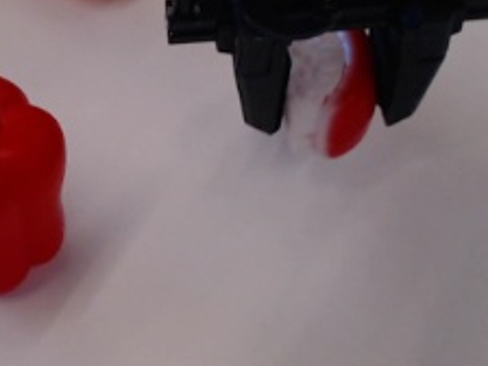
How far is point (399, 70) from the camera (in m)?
0.399
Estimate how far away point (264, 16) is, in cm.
38.0
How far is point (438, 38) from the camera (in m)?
0.385
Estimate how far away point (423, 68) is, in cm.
39.6
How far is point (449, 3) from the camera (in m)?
0.380
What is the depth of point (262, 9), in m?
0.381
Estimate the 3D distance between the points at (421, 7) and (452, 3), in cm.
0.9
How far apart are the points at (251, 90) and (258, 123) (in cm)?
1.9
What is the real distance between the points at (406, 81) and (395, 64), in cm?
0.6
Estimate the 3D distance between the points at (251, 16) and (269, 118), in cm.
4.4
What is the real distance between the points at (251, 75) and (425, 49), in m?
0.051
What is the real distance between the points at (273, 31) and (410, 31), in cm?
4.0
